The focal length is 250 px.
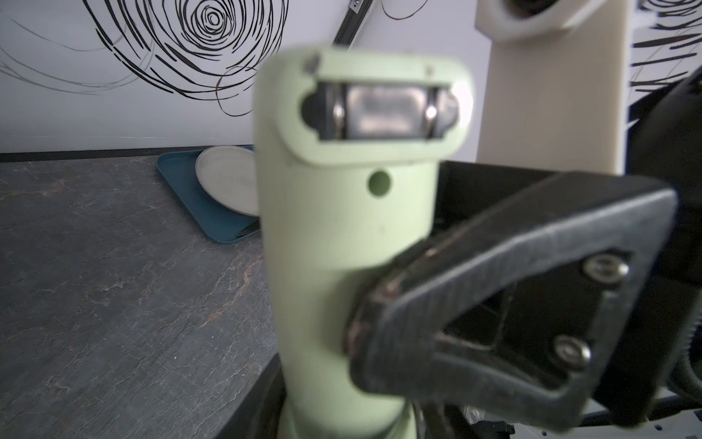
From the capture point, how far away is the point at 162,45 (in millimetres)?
404

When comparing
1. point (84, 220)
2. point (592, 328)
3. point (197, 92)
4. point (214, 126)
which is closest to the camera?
point (592, 328)

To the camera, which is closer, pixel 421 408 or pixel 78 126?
pixel 421 408

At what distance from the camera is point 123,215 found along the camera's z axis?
0.382m

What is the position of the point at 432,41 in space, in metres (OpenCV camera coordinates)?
(0.183, -0.370, 0.535)

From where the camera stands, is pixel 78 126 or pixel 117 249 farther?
pixel 78 126

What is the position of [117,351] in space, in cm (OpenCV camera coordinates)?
(-27.4, 14.4, 29.0)

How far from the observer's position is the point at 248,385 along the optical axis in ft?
1.121

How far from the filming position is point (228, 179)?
529 millimetres

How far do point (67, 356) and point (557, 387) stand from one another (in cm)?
42.4

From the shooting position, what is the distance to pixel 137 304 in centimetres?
32.7

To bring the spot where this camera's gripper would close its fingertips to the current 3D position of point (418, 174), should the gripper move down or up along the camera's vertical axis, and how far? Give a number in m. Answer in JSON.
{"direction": "up", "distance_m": 0.058}

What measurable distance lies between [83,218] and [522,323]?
0.514 meters

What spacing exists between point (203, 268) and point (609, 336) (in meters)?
0.459

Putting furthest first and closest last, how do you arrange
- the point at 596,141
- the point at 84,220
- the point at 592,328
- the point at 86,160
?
the point at 86,160
the point at 84,220
the point at 596,141
the point at 592,328

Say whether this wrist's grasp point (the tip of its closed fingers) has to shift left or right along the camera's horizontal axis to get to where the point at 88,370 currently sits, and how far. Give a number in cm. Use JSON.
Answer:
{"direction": "left", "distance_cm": 28.6}

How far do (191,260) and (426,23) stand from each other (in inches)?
25.31

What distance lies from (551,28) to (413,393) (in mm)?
104

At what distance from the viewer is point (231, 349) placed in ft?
1.168

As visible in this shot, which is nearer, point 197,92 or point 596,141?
point 596,141

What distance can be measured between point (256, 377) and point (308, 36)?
0.655m

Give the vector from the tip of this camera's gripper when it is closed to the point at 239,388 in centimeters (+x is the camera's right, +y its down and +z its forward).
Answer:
(-14.9, 16.2, 23.9)

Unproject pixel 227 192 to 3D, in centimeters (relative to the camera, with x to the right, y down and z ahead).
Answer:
(-25.0, -5.7, 50.5)

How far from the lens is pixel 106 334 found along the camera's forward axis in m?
0.293

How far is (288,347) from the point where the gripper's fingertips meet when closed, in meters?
0.050

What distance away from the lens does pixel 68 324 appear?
0.281 metres

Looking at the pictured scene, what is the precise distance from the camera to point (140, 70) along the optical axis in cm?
40.9
